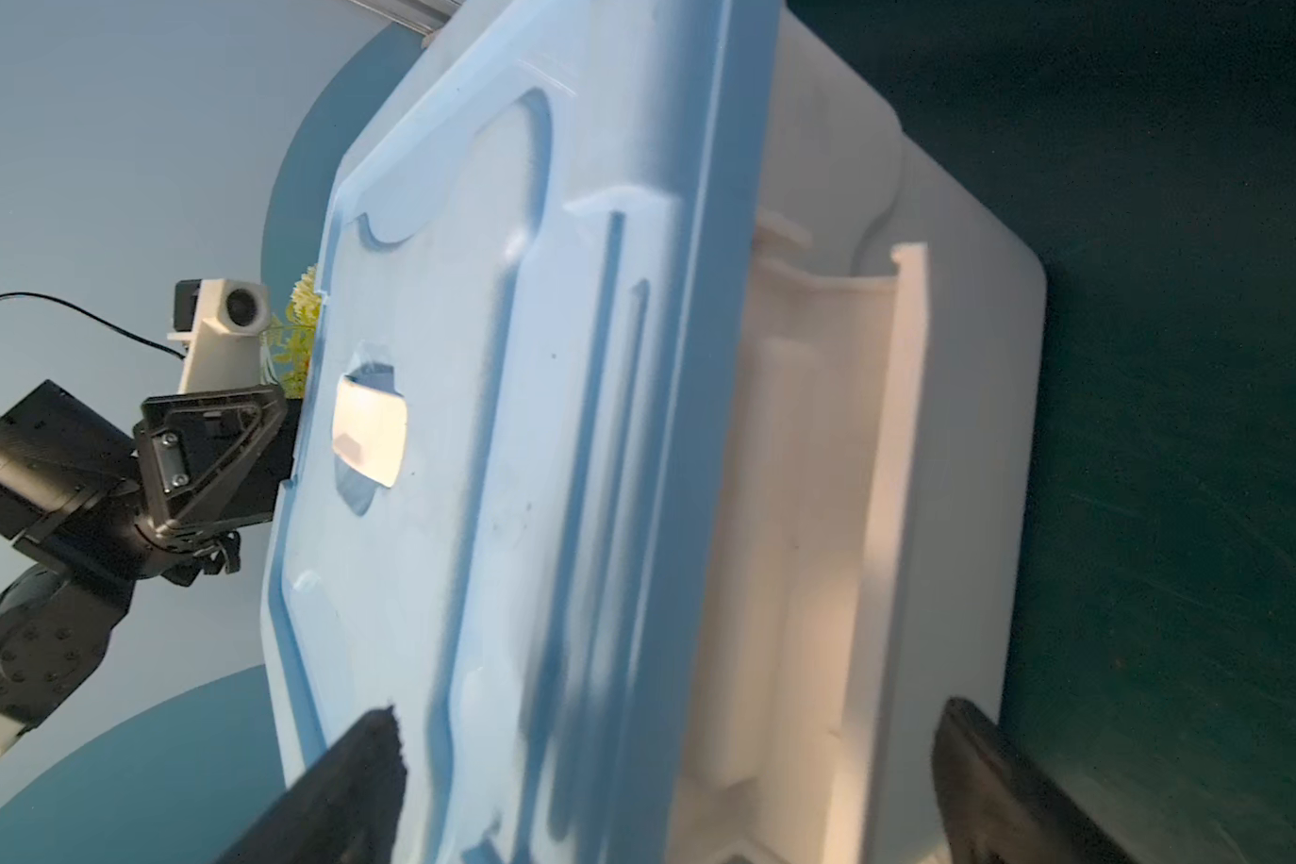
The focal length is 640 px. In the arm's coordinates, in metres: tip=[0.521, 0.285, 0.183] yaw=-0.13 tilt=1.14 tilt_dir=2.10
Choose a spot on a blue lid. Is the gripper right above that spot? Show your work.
Blue lid: at (531, 274)
Where the gripper would land: (646, 739)
Gap right in the image ≈ -0.017 m
Gap up in the image ≈ 0.075 m
Image right, in the arm's axes = (cos(yaw), sin(yaw)) = (cos(-0.13), sin(-0.13)) = (0.992, -0.130)
Image up, in the arm's axes = (-sin(yaw), cos(yaw)) = (0.130, 0.992)
Move = gap right × image right + gap up × image up = -0.017 × (0.992, -0.130) + 0.075 × (0.130, 0.992) = (-0.007, 0.077) m
Goal = tip + move = (0.521, 0.285) + (-0.007, 0.077) = (0.514, 0.362) m
Length of the move = √((-0.007)² + 0.077²) = 0.077 m
Lined up (within 0.02 m)? 0.077 ≥ 0.02, so no
